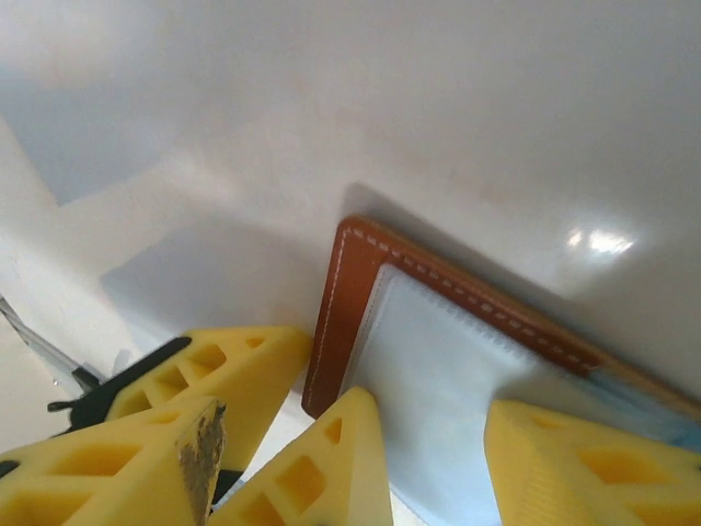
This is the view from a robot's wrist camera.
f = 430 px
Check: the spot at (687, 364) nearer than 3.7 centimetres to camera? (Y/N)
N
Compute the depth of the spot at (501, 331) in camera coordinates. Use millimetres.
85 millimetres
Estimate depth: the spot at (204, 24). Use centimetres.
9.4 centimetres
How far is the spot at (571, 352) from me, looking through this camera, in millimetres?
78 millimetres
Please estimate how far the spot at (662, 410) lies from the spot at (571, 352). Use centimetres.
1.7 centimetres
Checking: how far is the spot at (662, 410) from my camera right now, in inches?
2.9 inches
